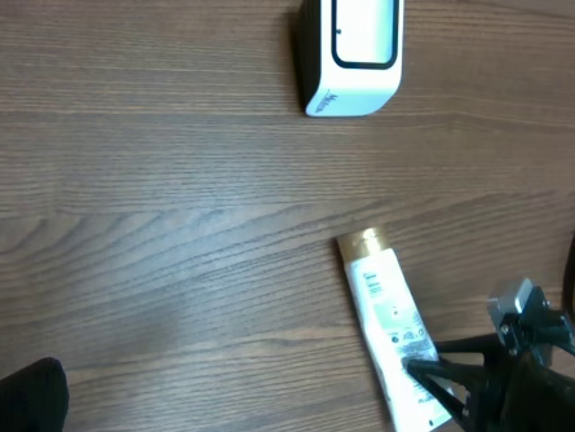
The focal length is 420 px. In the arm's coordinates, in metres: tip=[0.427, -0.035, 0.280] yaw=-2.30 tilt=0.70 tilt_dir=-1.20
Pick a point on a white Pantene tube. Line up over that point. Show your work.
White Pantene tube: pixel (397, 336)
Spot straight below the gripper: (159, 321)
Error right in the image ≈ 0.214 m
Error up in the image ≈ -0.014 m
Image right, in the arm's axes = (cos(yaw), sin(yaw)) = (cos(-2.30), sin(-2.30)) = (-0.666, -0.746)
Image up, in the arm's axes = (-sin(yaw), cos(yaw)) = (0.746, -0.666)
Move = error right × image right + error up × image up = 0.214 × (-0.666, -0.746) + (-0.014) × (0.746, -0.666) = (-0.153, -0.150) m
Target = tip + move = (0.427, -0.035) + (-0.153, -0.150) = (0.274, -0.185) m
Length of the move = √((-0.153)² + (-0.150)²) = 0.214 m
Lined up to begin with (within 0.02 m)? 0.214 ≥ 0.02, so no
